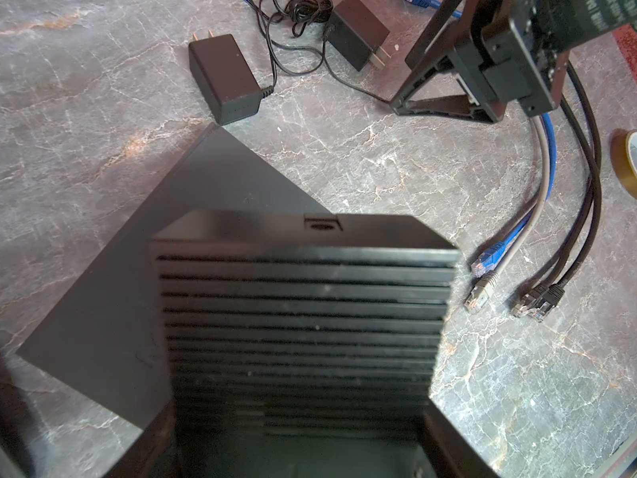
How much is the distance from the spot at pixel (x=42, y=361) to the spot at pixel (x=36, y=376)?
[1] 1.2 inches [2] 2.6 inches [3] 0.6 inches
[1]
Compute the depth of the spot at pixel (x=231, y=70) in camera coordinates.
[1] 7.4 inches [2] 3.4 inches [3] 1.6 inches [4] 16.2 inches
[1]
What's the z-distance of the spot at pixel (x=118, y=75) from the camera?
[1] 7.2 inches [2] 14.6 inches
[1]
Which is the far one, the spot at pixel (x=230, y=424) or the spot at pixel (x=333, y=79)?
[1] the spot at pixel (x=333, y=79) [2] the spot at pixel (x=230, y=424)
[1]
Give me the range from the camera to the spot at pixel (x=199, y=445).
[1] 1.2 inches [2] 2.5 inches
[2]
